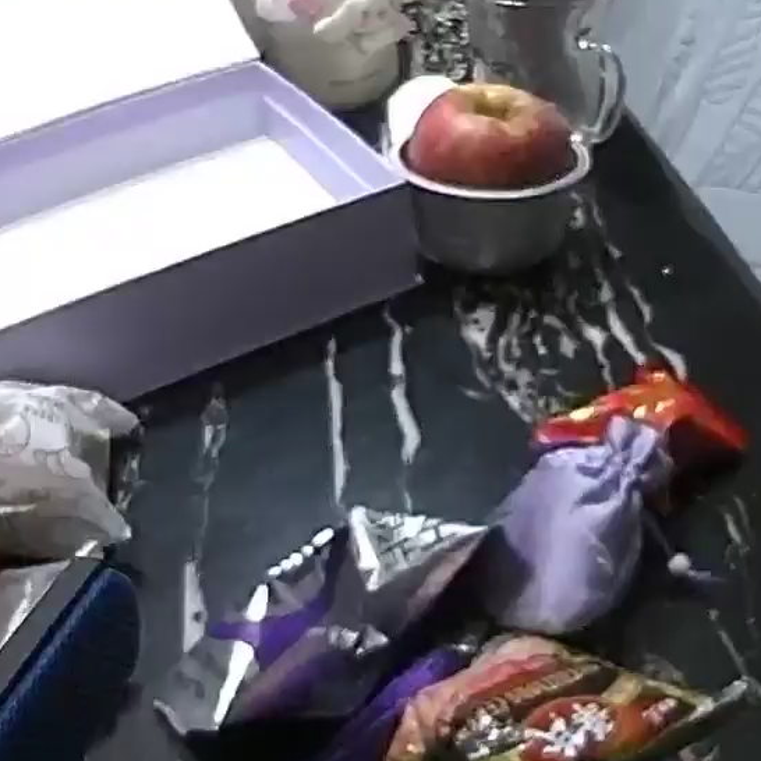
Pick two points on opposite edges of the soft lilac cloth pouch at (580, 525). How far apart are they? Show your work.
Real size ≈ 4.7 cm
Opposite edges: (506, 499), (643, 548)
Apparent size = sqrt((643 - 506)^2 + (548 - 499)^2) = 145 px
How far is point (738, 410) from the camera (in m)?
0.348
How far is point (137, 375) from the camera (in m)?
0.363
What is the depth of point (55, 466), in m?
0.273
